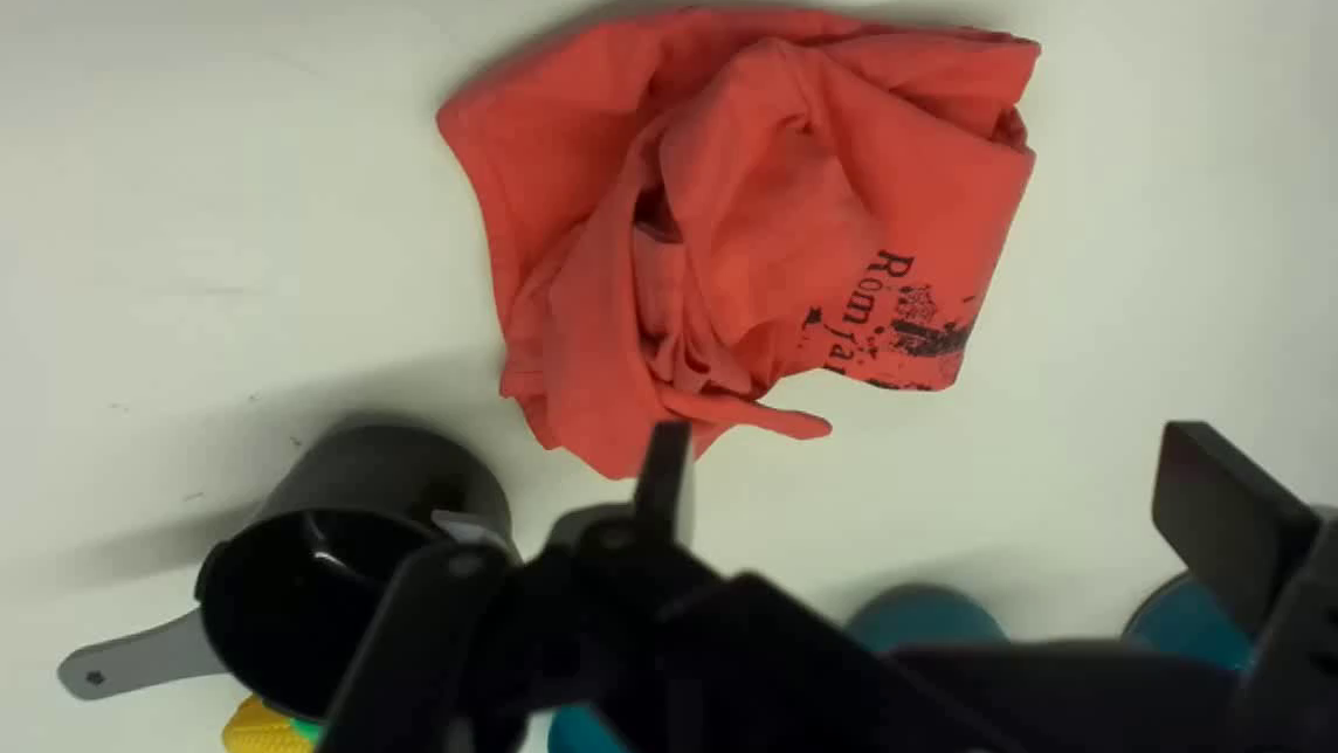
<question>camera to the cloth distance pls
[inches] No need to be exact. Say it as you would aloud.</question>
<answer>Thirteen inches.</answer>
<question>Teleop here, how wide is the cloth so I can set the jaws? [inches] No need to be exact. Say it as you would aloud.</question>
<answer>Nine inches.</answer>
